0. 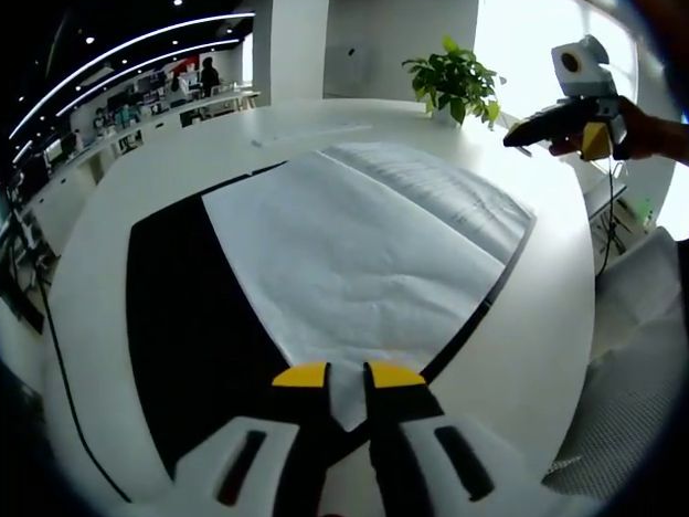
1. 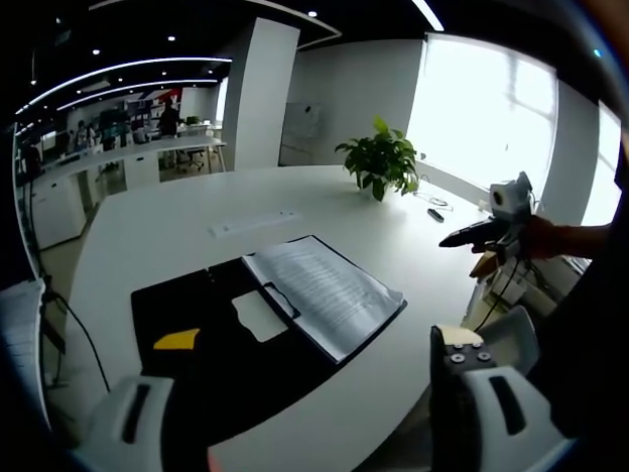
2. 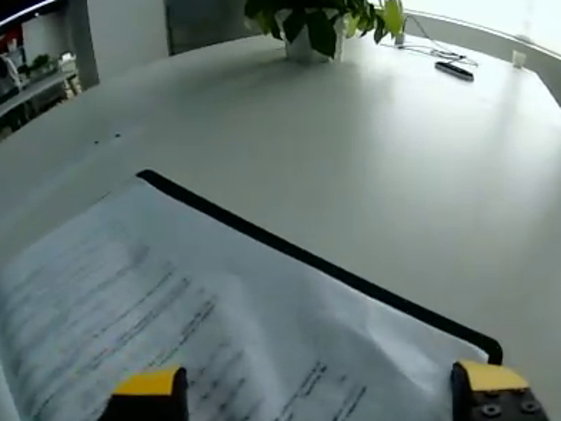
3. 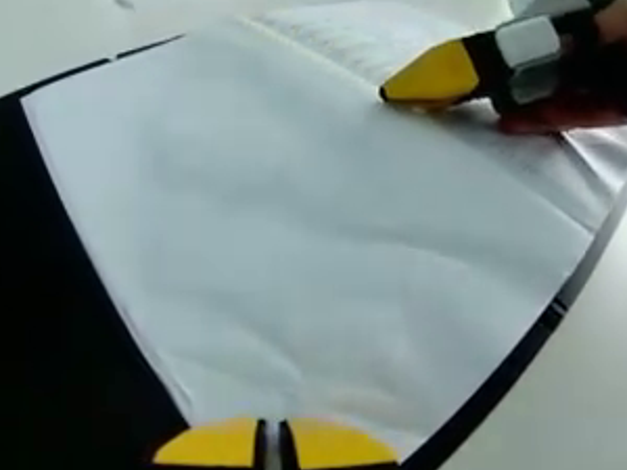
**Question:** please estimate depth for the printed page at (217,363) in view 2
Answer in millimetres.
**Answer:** About 120 mm

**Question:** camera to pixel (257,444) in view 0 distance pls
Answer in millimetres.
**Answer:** About 49 mm

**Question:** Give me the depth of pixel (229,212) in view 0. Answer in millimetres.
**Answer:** About 224 mm

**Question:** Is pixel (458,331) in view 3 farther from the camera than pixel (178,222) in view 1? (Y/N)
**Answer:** N

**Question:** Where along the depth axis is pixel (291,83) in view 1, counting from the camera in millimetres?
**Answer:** About 3151 mm

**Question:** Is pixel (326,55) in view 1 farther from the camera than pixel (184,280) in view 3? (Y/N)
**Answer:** Y

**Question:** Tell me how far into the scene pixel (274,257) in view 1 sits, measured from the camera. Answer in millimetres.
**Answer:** About 463 mm

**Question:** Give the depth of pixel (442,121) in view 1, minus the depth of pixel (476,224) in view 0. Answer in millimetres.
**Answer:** 1633 mm

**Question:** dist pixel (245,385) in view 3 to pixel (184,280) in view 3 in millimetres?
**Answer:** About 47 mm

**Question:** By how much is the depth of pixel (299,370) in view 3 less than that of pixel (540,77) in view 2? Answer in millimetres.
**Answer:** 1116 mm

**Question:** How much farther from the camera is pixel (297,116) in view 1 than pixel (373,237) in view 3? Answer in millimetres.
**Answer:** 2950 mm

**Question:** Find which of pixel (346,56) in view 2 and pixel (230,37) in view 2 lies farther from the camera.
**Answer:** Pixel (230,37) in view 2

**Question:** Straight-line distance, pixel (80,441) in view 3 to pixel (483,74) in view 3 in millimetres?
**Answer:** About 232 mm

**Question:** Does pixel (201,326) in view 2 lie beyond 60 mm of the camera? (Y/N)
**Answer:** Y

